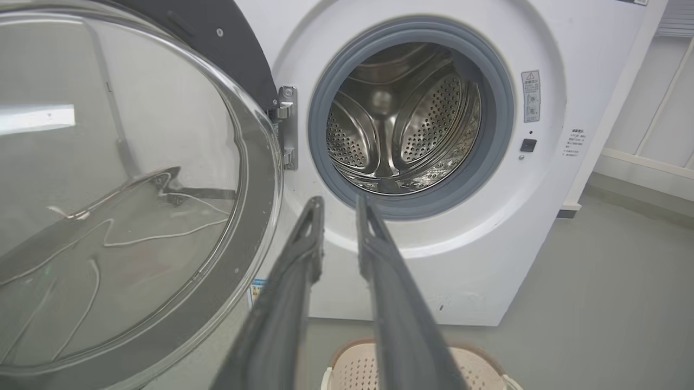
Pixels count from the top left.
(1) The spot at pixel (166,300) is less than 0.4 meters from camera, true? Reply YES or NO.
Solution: YES.
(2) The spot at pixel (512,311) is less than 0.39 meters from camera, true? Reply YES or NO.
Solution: NO.
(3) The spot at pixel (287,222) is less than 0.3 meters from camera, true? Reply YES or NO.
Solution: NO.
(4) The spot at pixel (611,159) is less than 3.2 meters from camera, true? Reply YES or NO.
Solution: YES.
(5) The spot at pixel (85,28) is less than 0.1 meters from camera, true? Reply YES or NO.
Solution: NO.
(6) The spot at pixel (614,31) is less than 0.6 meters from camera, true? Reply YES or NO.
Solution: YES.
